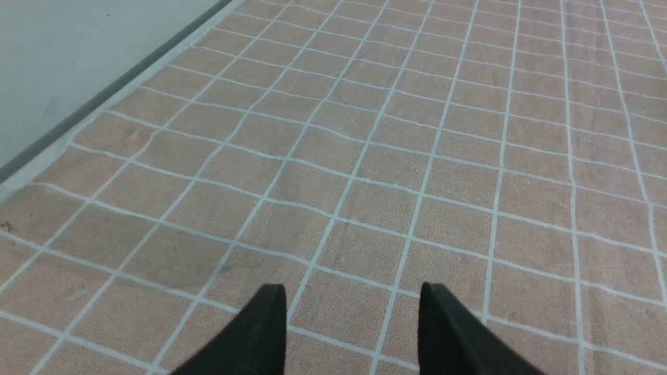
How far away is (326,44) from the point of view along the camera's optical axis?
43.2 centimetres

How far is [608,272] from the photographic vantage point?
263 mm

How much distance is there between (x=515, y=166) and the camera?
0.32 meters

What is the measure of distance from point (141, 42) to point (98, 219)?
0.694 feet

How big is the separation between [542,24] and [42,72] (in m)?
0.46

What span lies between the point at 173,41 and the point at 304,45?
0.12 meters

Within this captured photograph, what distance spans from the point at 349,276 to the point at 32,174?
20.3 centimetres

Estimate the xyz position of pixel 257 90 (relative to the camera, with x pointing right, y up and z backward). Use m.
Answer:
(-0.062, 0.080, -0.370)

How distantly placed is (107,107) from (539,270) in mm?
306

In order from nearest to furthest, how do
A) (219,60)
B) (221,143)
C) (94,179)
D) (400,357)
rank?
(400,357) → (94,179) → (221,143) → (219,60)

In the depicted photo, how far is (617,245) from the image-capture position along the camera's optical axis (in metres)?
0.28

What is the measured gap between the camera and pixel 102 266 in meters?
0.24

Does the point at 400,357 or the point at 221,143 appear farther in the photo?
the point at 221,143

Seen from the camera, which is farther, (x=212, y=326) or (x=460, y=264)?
(x=460, y=264)

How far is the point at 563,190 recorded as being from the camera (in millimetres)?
309

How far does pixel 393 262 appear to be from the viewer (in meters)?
0.26

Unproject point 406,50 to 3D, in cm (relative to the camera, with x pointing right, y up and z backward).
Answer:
(6.4, 13.1, -43.2)

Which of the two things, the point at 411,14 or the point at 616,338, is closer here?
the point at 616,338

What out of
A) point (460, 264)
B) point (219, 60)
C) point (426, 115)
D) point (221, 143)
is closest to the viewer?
point (460, 264)

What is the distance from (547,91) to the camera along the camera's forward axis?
1.301 ft

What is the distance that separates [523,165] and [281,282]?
0.618 feet

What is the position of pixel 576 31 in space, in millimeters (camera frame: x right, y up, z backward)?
(245, 165, -483)

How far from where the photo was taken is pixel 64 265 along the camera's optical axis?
0.24m
